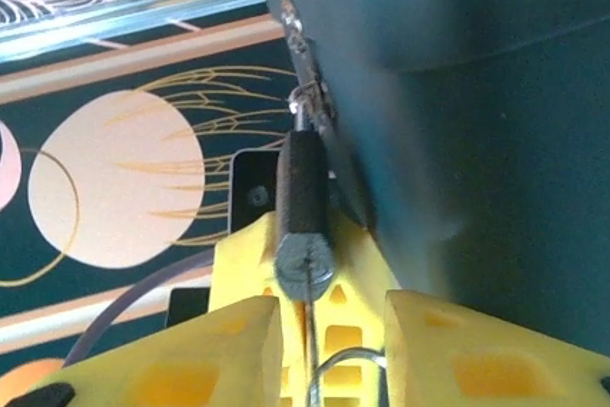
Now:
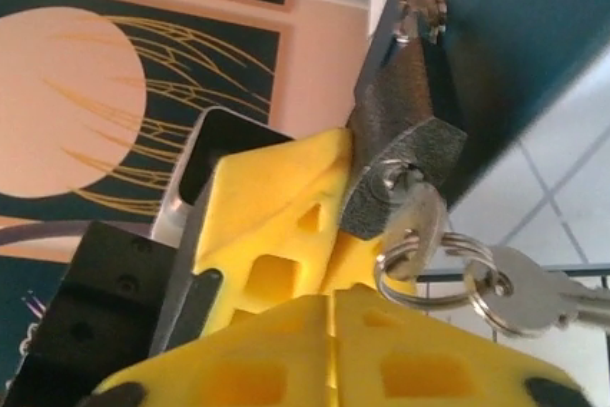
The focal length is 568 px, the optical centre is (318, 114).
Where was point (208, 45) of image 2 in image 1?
[230, 74]
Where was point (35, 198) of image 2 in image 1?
[147, 261]
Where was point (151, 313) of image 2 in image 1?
hidden
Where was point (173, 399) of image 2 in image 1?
on the gripper
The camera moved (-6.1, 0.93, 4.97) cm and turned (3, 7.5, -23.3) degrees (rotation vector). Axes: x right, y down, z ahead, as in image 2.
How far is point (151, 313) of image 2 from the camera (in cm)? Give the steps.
Match in image 1: hidden, so can't triangulate
Depth ≈ 15.3 cm
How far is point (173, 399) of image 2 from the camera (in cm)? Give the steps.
Match in image 1: it moves with the camera, so can't triangulate
Depth ≈ 6.2 cm
